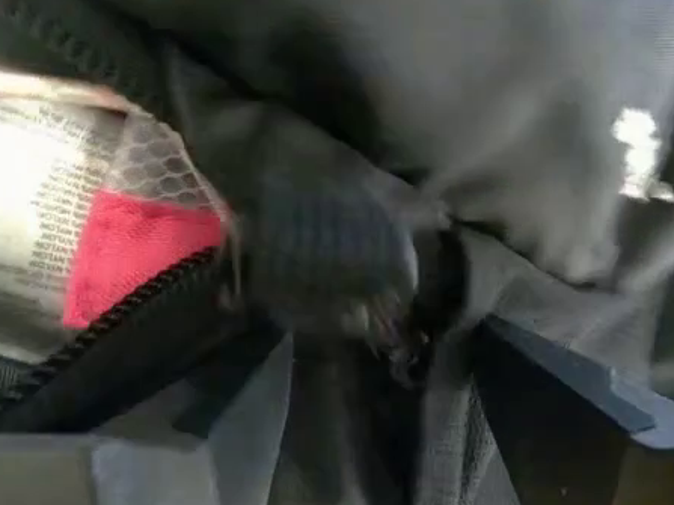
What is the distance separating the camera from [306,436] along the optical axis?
0.332 feet

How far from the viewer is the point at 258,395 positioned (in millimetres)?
76

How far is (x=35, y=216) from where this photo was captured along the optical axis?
3.84 inches

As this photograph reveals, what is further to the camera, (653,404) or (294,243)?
(294,243)

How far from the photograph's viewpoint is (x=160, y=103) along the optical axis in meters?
0.093

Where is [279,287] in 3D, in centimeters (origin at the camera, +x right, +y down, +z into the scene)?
(-1.1, 0.7, 9.5)

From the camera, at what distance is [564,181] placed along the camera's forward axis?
0.103 meters

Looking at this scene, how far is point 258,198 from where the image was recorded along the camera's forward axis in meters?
0.093

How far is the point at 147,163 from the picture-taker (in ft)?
0.329

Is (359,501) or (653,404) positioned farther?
(359,501)

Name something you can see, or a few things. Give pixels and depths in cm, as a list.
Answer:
- white printed label (24,207): 9.7 cm

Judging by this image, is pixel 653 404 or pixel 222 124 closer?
pixel 653 404

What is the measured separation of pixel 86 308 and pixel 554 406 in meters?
0.090

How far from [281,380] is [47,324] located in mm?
52

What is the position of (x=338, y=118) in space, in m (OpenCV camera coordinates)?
(0.000, -0.026, 0.093)

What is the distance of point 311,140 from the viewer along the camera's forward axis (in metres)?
0.094

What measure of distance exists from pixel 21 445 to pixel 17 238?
77mm

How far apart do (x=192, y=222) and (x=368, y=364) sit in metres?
0.048
